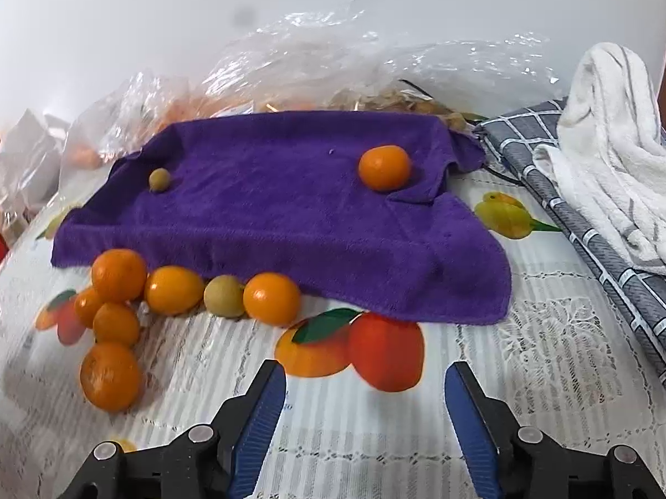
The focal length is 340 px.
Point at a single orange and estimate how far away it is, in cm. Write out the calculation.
Location: (384, 167)
Opposite edges: (358, 175), (412, 163)
Apparent size = √((412 − 358)² + (175 − 163)²) = 55 px
True size ≈ 4.4 cm
Distance from the camera = focal length × true size / apparent size = 340 × 4.4 / 55 = 27.2 cm
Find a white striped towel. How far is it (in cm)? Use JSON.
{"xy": [636, 181], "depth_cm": 19.2}
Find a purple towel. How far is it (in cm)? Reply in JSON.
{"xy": [276, 214], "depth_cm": 26.3}
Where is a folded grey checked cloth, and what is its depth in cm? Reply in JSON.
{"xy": [652, 303], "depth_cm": 16.5}
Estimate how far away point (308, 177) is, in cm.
29.9
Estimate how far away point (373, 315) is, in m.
0.201
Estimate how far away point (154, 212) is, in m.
0.275
